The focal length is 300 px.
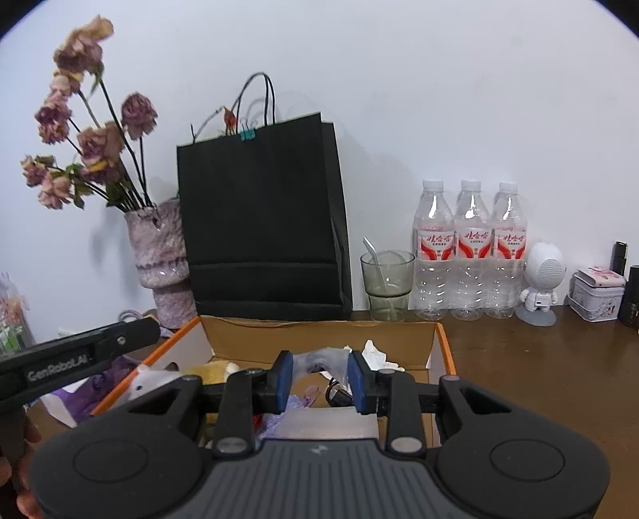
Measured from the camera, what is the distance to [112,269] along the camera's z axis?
0.66 metres

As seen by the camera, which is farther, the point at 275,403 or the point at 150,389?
the point at 150,389

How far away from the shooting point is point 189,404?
0.238 feet

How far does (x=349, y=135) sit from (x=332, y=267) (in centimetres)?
22.5

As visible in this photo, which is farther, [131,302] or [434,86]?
[131,302]

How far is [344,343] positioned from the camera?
36.1cm

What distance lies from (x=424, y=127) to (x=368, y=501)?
19.27 inches

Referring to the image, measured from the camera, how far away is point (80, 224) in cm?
64.3

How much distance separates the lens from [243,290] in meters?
0.46

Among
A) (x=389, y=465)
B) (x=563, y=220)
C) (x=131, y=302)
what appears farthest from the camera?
(x=131, y=302)

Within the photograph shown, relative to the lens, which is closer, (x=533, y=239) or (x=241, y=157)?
(x=241, y=157)

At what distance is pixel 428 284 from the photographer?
0.45 metres

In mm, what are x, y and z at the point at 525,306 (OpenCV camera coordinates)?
(360, 33, 431)

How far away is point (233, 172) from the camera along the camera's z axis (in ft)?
1.31

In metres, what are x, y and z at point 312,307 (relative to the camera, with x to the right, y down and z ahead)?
(-0.011, 0.028, 0.433)

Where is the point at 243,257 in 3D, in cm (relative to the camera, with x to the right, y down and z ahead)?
(-11.6, -4.6, 43.7)

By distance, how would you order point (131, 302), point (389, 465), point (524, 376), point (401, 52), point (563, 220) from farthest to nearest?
point (131, 302) > point (563, 220) > point (401, 52) > point (524, 376) > point (389, 465)

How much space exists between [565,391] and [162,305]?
66.5cm

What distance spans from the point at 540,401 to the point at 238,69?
2.250 ft

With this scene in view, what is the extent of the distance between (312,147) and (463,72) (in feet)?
0.97

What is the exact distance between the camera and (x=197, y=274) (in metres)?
0.46

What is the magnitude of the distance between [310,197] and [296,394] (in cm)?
24.7

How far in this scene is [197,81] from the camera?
1.428ft
